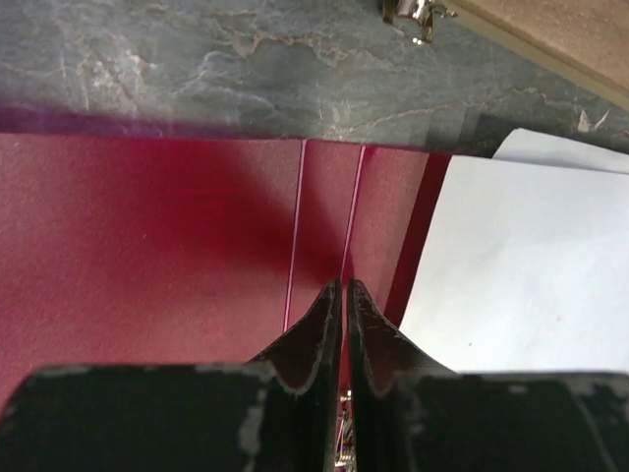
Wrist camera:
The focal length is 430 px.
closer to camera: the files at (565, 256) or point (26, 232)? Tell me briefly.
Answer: Closer: point (26, 232)
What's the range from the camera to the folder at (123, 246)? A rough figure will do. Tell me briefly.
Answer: It's roughly 13 cm from the lens.
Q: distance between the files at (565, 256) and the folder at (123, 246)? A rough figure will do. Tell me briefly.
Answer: Just about 16 cm.
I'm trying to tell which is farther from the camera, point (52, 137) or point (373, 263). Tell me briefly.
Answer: I think point (373, 263).
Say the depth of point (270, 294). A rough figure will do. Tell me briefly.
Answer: That's 15 cm.
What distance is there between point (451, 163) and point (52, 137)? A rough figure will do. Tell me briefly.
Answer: Around 11 cm.
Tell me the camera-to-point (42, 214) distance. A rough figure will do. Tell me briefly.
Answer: Around 12 cm.
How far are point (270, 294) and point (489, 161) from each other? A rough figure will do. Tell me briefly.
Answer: That's roughly 9 cm.
